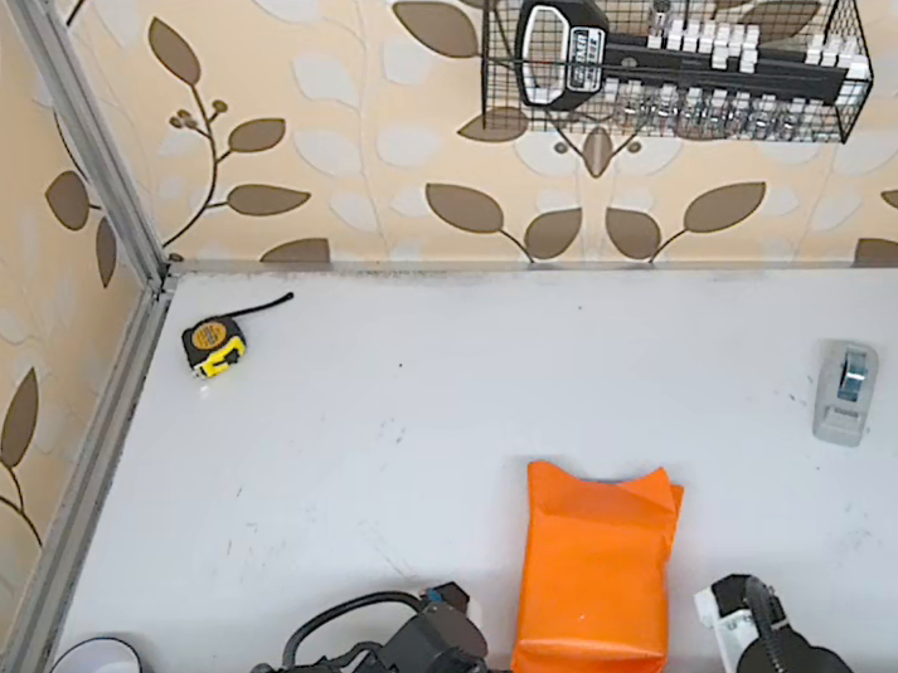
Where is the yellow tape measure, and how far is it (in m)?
(210, 345), 1.103 m
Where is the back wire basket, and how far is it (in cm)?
(591, 30), 83.2 cm
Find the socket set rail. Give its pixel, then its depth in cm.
(568, 59), 86.1 cm
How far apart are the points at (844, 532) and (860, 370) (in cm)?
18.7
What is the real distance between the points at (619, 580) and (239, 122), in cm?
68.8
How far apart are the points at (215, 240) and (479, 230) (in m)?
0.354
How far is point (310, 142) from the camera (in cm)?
111.7
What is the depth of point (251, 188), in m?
1.160
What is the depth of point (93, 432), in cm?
113.1
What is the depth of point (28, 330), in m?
0.994
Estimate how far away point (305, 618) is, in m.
0.799
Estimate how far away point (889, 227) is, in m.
1.201
